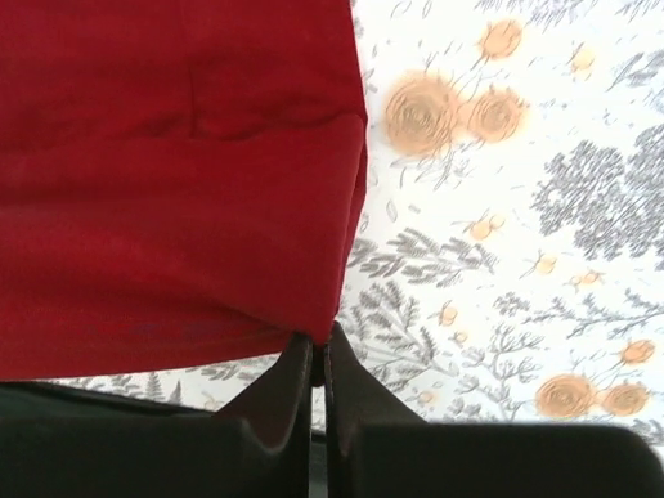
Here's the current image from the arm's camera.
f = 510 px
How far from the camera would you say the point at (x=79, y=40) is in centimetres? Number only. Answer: 27
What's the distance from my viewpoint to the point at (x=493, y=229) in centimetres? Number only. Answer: 31
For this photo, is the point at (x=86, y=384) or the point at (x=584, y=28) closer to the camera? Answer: point at (x=584, y=28)
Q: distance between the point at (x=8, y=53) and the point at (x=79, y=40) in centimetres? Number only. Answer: 4
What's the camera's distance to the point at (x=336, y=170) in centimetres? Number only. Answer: 27
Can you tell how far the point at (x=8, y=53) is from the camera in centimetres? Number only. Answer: 28
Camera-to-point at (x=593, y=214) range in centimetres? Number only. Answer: 30
